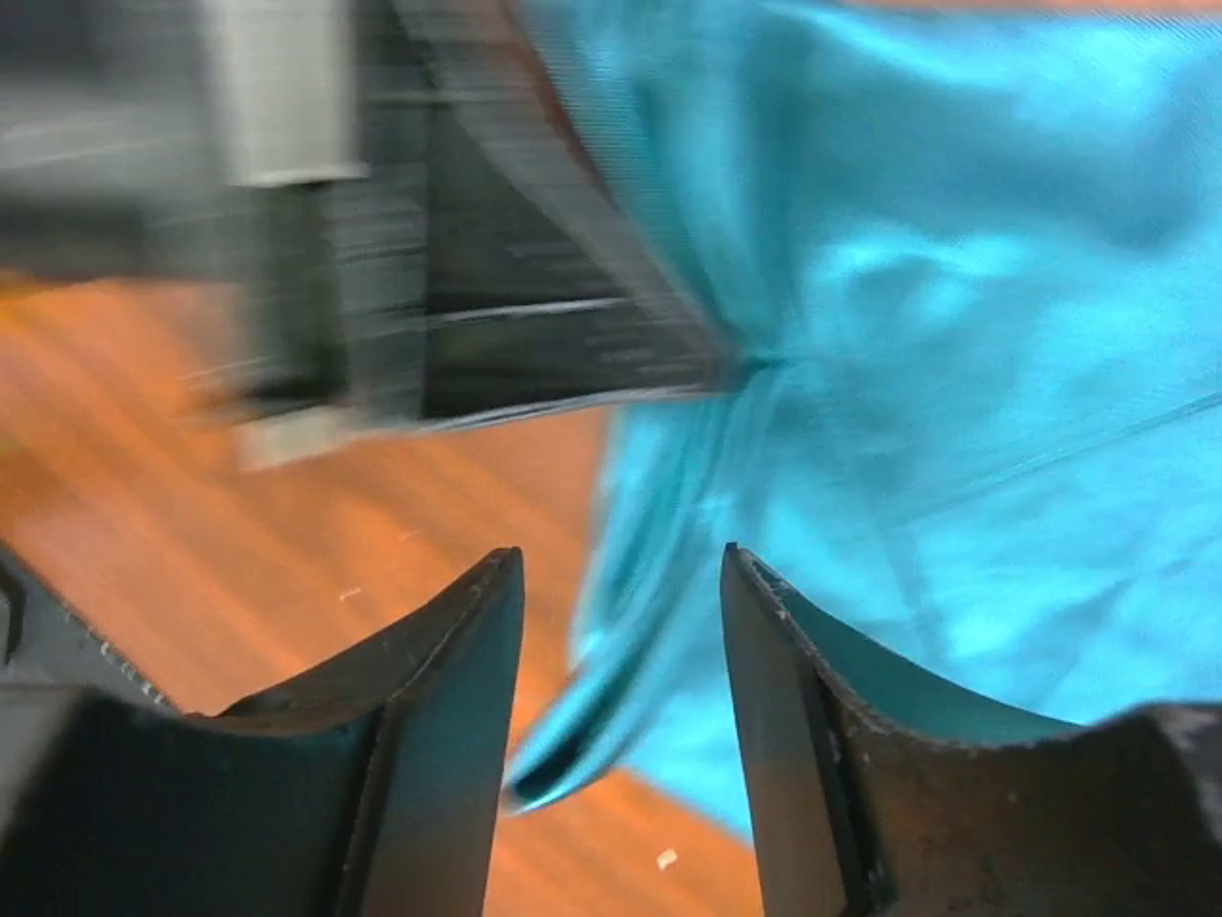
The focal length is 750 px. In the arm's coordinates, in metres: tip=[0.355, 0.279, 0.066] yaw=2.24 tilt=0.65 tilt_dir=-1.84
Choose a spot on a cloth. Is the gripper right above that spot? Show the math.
Cloth: pixel (948, 218)
Where the gripper would land: (712, 464)
Gap right in the image ≈ 0.050 m
Gap up in the image ≈ 0.064 m
Image right, in the arm's axes = (cos(yaw), sin(yaw)) = (cos(2.24), sin(2.24)) = (-0.620, 0.784)
Image up, in the arm's axes = (-sin(yaw), cos(yaw)) = (-0.784, -0.620)
Move = gap right × image right + gap up × image up = 0.050 × (-0.620, 0.784) + 0.064 × (-0.784, -0.620) = (-0.081, 0.000) m
New position = tip + move = (0.355, 0.279) + (-0.081, 0.000) = (0.274, 0.279) m
Length of the move = √((-0.081)² + 0.000²) = 0.081 m
Lined up (within 0.02 m)? 0.081 ≥ 0.02, so no
